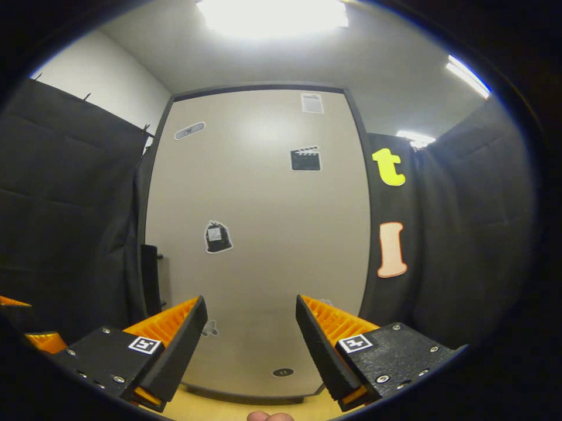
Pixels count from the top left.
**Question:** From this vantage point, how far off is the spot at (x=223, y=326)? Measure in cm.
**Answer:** 22.3 cm

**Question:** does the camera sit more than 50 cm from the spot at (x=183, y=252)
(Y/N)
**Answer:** N

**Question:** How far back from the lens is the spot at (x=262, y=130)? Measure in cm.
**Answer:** 26.7 cm

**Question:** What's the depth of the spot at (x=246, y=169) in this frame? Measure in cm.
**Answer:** 25.8 cm

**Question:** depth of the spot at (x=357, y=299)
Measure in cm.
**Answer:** 23.1 cm

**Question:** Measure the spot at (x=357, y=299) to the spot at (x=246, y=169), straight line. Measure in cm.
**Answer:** 27.0 cm

